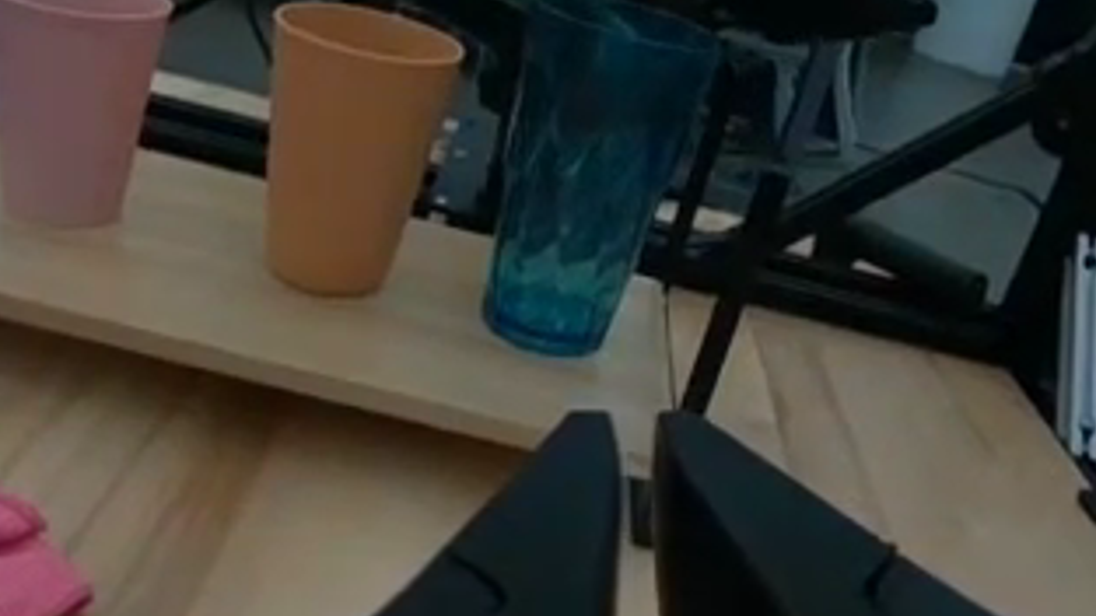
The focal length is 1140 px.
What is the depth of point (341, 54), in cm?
47.3
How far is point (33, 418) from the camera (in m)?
0.469
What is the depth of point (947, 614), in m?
0.067
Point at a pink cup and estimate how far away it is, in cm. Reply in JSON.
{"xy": [71, 19], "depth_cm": 48.7}
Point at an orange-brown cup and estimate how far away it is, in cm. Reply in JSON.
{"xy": [358, 61], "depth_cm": 47.5}
